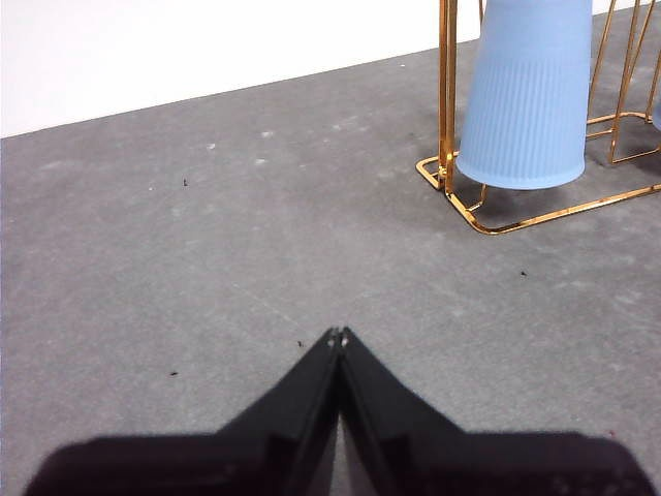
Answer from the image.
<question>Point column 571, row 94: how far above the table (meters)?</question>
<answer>0.097</answer>
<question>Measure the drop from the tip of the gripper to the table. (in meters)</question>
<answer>0.103</answer>
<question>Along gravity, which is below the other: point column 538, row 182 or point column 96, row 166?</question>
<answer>point column 96, row 166</answer>
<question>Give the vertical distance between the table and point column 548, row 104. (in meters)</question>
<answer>0.094</answer>
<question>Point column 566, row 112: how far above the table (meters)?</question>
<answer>0.088</answer>
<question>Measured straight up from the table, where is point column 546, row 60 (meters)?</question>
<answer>0.118</answer>
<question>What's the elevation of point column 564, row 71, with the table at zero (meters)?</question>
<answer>0.111</answer>
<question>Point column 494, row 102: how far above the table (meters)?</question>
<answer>0.094</answer>
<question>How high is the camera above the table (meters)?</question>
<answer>0.203</answer>
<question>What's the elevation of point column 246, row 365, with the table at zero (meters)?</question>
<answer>0.000</answer>
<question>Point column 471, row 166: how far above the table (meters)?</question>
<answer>0.052</answer>
